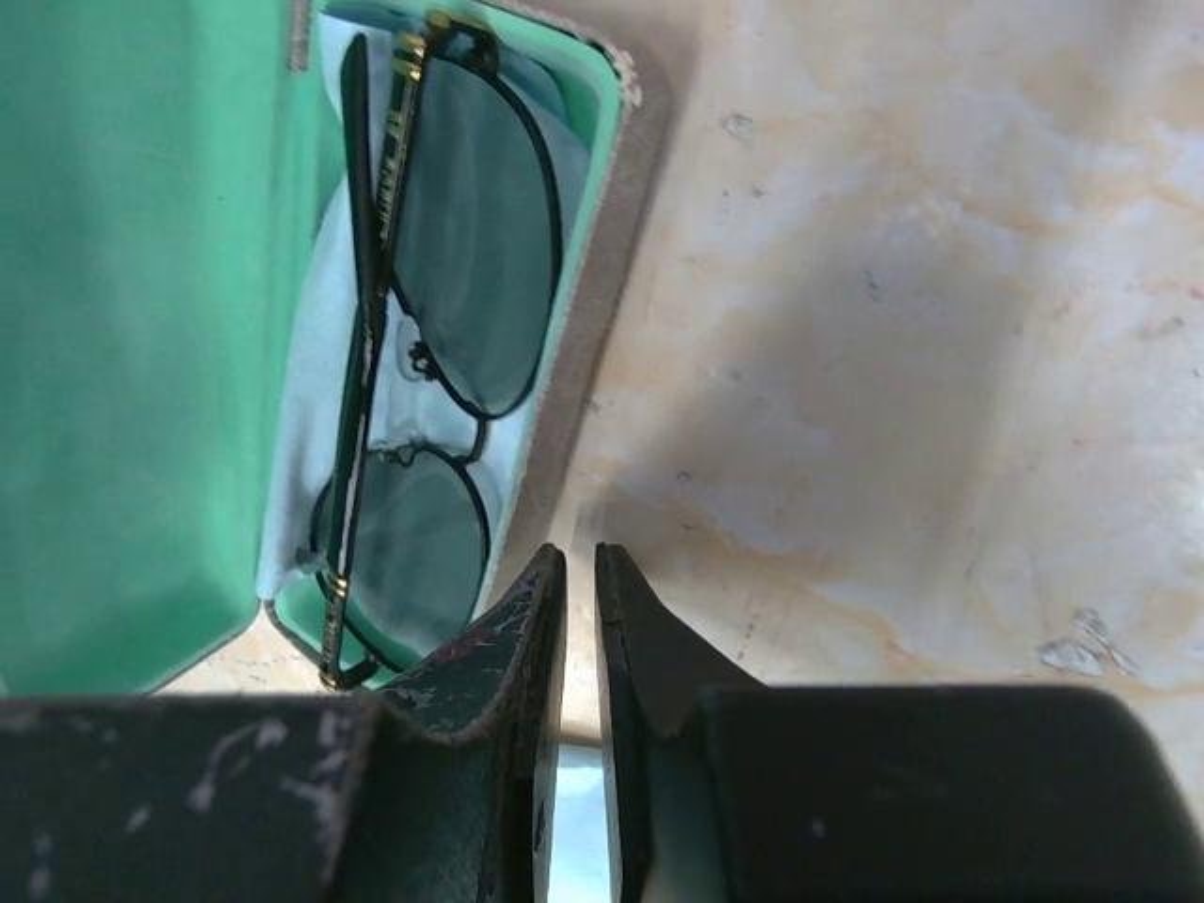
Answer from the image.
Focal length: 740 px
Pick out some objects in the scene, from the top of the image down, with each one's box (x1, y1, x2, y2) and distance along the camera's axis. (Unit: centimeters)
- green glasses case: [0, 0, 668, 694]; 12.5 cm
- light blue cloth: [256, 8, 589, 598]; 15.2 cm
- black sunglasses: [310, 13, 562, 689]; 13.1 cm

